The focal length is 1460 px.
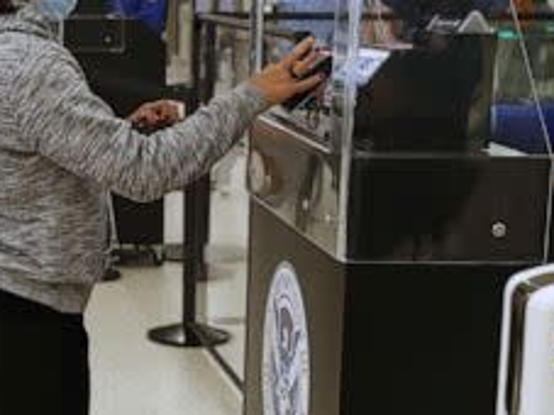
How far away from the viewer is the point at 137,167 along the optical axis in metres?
2.16

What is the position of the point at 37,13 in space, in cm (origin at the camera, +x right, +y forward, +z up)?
(-38, 229, 31)

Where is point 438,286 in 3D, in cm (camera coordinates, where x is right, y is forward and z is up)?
(23, 213, -11)

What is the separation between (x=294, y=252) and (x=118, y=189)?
35 cm

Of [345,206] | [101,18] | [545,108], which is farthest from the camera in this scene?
[101,18]

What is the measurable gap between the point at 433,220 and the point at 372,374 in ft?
0.79

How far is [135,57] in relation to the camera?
21.3 ft

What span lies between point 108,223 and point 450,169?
0.63 m

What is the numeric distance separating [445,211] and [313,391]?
14.5 inches

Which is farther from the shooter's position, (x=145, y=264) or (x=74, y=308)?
(x=145, y=264)

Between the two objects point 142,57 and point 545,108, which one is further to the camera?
point 142,57

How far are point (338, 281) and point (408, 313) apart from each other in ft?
0.37

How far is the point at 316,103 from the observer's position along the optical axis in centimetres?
235

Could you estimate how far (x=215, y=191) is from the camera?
8.41 metres

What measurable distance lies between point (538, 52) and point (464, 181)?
202 centimetres

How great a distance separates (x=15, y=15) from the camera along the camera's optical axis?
7.34 ft

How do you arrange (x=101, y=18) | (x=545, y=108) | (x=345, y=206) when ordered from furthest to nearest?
(x=101, y=18), (x=545, y=108), (x=345, y=206)

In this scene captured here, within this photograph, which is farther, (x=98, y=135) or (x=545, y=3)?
(x=545, y=3)

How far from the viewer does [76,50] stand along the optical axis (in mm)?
6365

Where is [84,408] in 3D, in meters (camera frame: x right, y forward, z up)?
(-0.32, 2.42, -0.34)

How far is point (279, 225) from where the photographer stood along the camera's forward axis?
247cm

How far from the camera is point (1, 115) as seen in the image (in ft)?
7.20

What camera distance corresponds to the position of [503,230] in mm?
2129
